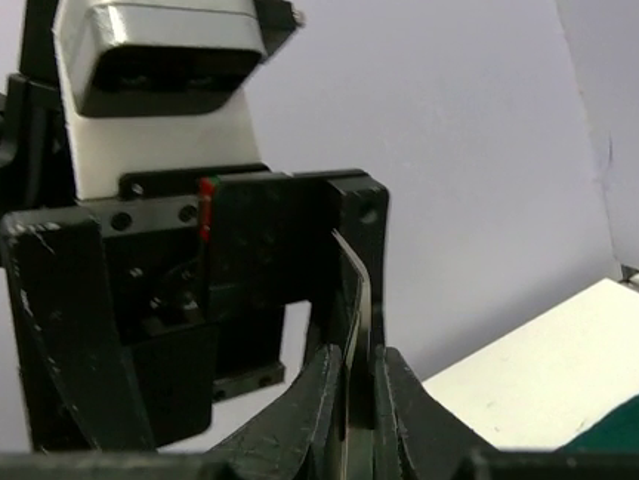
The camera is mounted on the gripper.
Could you estimate how far point (197, 317) is from the camera?
[a] 0.675 meters [b] 0.364 meters [c] 0.196 meters [d] 0.106 meters
c
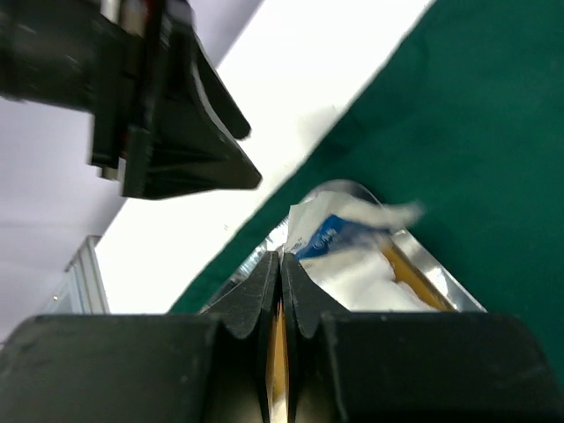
Could you estimate how far point (417, 61) is from the camera?
[a] 0.408 meters [b] 0.271 meters
b
